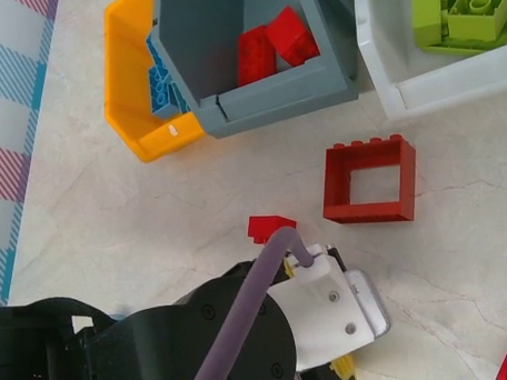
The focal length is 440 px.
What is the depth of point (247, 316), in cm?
12.9
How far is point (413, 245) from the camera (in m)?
0.338
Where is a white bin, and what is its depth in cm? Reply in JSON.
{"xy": [417, 82], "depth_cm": 30.3}
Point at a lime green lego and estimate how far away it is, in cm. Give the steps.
Position in the image: (427, 12)
Opposite edges: (411, 13), (441, 13)
Size in pixels = 441 − 411 = 30 px
Physical size ≈ 2.0 cm
Depth = focal length × physical size / size in pixels = 440 × 2.0 / 30 = 29.3 cm
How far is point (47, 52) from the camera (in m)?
0.799
